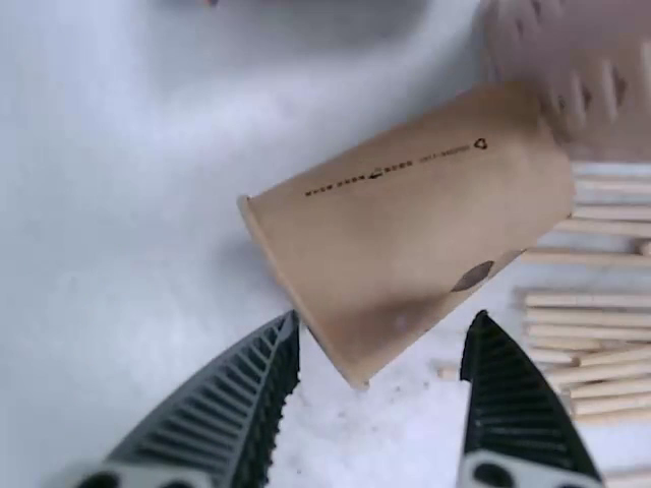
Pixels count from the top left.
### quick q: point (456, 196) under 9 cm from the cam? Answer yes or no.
no

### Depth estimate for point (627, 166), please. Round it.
17 cm

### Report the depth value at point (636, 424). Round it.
19 cm

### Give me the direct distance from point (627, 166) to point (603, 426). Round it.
11 cm

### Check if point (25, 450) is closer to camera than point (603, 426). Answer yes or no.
no

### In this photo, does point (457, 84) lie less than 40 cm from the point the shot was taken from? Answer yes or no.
yes

